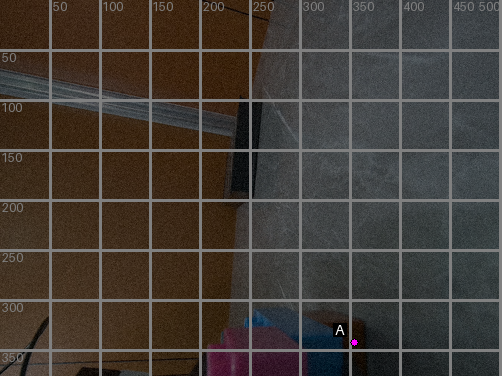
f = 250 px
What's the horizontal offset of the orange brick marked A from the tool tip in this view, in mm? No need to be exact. 32 right
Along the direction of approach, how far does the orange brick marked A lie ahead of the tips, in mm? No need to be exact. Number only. 10
